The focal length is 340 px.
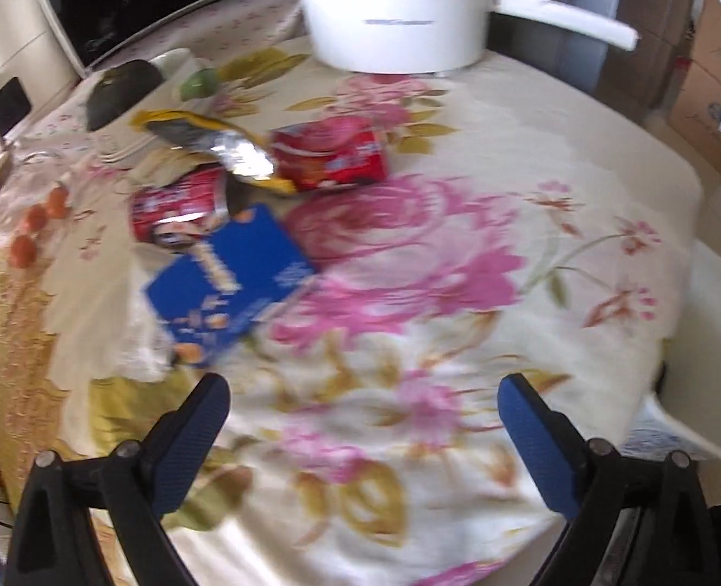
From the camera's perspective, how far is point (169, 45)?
12.01 inches

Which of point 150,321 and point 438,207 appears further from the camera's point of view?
point 438,207

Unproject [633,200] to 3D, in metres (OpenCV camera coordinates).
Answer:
(0.228, -0.075, 0.202)

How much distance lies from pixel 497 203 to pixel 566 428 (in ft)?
0.58

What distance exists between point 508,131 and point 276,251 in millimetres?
226

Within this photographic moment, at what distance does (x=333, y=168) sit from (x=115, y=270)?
20.4 cm

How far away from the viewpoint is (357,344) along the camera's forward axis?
0.599 ft

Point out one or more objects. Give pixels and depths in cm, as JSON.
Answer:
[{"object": "floral tablecloth", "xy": [431, 323], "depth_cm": 17.9}, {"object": "white pot", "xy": [393, 14], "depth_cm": 22.9}, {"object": "blue box", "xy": [230, 280], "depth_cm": 17.4}, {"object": "foil wrapper", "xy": [219, 143], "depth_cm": 20.1}]

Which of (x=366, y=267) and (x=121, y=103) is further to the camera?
(x=121, y=103)

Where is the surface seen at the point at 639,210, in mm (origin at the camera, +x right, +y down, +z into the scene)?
(229, -66, 197)

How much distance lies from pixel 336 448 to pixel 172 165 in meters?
0.21

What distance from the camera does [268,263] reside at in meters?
0.18

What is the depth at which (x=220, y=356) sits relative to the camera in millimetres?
189

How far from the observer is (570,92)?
28.3 centimetres

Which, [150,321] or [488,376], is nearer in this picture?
[488,376]

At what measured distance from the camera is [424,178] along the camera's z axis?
23.1 centimetres

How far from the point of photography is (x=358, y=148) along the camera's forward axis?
0.20 meters

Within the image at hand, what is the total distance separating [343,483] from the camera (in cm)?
14.9
